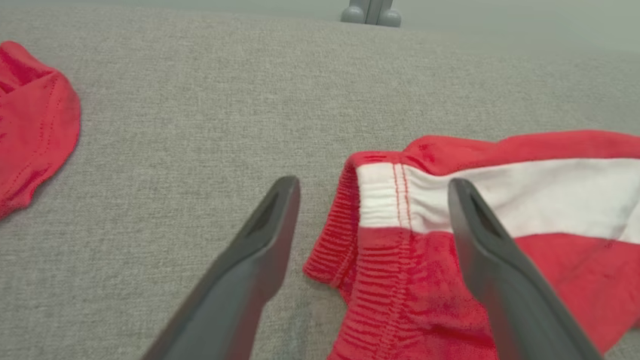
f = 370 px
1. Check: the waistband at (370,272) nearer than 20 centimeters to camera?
Yep
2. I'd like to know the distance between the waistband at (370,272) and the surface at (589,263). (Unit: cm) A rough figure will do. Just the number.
9
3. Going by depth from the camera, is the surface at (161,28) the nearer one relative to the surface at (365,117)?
Nope
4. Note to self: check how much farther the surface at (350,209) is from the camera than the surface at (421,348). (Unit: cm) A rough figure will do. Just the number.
3
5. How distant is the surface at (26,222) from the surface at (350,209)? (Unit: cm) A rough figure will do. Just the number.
15
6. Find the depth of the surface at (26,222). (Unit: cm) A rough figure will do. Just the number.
18
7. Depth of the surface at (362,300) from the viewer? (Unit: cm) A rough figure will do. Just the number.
12
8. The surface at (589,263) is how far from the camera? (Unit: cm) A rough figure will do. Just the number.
13
